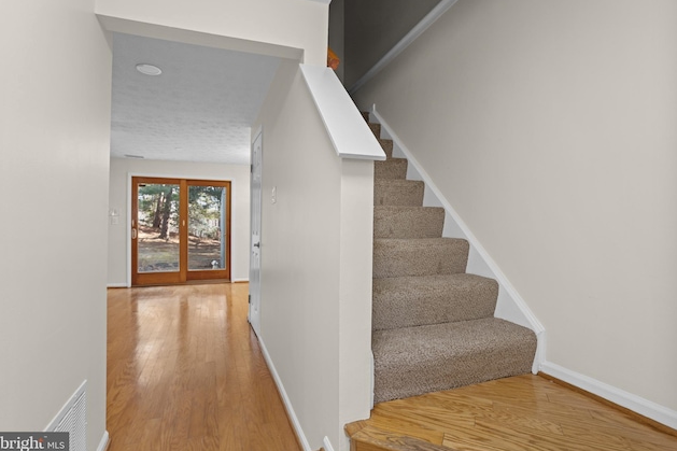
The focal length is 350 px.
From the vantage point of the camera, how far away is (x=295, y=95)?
1894mm

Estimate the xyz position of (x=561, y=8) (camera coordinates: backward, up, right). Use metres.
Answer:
(-1.55, 0.98, 1.00)

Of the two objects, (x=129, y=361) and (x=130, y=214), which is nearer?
(x=129, y=361)

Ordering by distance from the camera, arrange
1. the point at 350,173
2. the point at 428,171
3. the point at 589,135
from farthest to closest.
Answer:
the point at 428,171 → the point at 589,135 → the point at 350,173

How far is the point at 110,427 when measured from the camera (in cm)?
179

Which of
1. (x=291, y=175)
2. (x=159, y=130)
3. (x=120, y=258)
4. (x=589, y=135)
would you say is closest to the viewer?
(x=589, y=135)

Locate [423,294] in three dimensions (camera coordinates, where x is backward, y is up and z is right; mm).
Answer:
(-1693, -339, 417)

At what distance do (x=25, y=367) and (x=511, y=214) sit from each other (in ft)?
6.50

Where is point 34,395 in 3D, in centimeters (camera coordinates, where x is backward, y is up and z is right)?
(-96, -47, -84)

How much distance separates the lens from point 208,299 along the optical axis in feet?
16.4

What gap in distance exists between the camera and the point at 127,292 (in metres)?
5.53

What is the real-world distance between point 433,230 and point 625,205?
1108 millimetres

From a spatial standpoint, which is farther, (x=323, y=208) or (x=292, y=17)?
(x=292, y=17)

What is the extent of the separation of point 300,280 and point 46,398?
101 cm

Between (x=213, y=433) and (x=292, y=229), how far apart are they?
1120 millimetres

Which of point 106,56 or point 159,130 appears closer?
point 106,56

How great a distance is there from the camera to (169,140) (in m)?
4.61

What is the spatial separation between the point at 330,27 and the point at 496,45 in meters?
3.13

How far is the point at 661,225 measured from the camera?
1.19m

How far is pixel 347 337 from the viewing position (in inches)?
47.6

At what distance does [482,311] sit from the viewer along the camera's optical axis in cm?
184

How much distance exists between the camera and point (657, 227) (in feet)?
3.94

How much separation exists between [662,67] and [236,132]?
3.89m
